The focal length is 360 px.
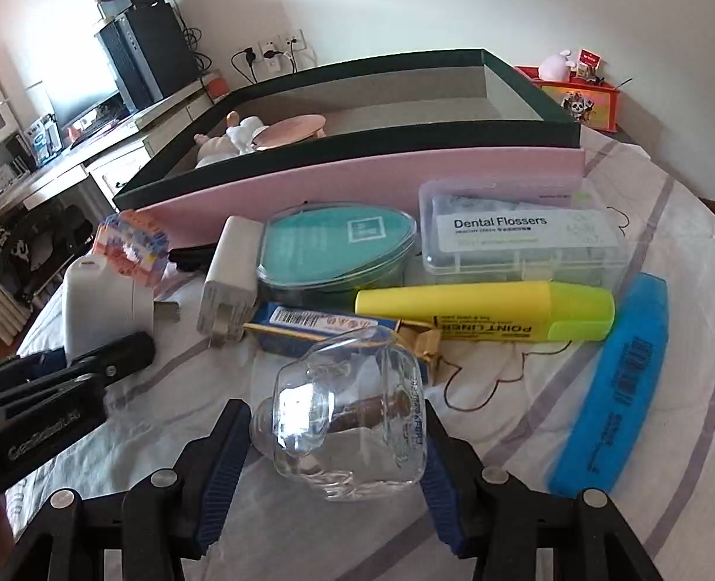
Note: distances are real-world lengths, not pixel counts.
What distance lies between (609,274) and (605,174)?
132 millimetres

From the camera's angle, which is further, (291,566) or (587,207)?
(587,207)

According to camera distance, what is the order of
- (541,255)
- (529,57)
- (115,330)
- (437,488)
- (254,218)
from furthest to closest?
(529,57) > (254,218) > (115,330) > (541,255) > (437,488)

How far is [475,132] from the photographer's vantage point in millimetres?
150

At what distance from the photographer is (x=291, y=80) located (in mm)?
342

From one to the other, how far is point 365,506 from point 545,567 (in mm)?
63

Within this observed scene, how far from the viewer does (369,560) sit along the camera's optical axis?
0.09 meters

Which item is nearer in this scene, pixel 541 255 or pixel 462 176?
pixel 541 255

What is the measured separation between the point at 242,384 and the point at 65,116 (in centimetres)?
186.6

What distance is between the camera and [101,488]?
0.11 metres

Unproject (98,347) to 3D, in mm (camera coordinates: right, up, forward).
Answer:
(-123, -25, 139)

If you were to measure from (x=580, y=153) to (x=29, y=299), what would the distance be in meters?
2.03

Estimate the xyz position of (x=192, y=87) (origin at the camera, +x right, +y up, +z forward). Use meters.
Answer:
(-0.561, 0.737, 1.042)

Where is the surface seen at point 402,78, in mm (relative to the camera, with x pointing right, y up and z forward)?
(50, 221, 330)

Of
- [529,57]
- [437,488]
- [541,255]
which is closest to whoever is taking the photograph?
[437,488]

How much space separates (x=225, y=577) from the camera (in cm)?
8.5

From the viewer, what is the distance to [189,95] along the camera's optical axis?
102.9cm

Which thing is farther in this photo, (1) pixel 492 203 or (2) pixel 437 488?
(1) pixel 492 203

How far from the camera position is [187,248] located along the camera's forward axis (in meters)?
0.20

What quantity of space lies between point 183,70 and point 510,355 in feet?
4.56

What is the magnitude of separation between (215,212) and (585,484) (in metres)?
0.21

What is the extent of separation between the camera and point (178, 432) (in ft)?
0.42

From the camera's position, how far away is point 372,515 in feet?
0.32
